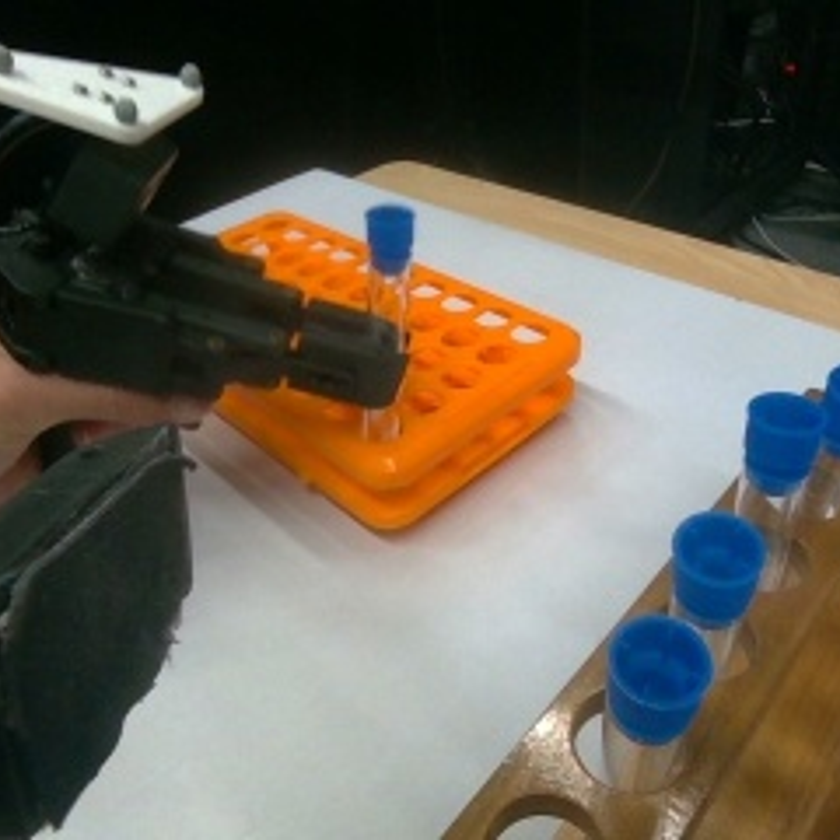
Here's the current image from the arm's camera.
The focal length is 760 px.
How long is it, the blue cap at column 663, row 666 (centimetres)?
2.1 centimeters

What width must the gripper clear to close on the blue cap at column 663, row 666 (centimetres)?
1.4 centimeters

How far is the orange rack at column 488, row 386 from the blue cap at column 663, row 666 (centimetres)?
19.9 centimeters

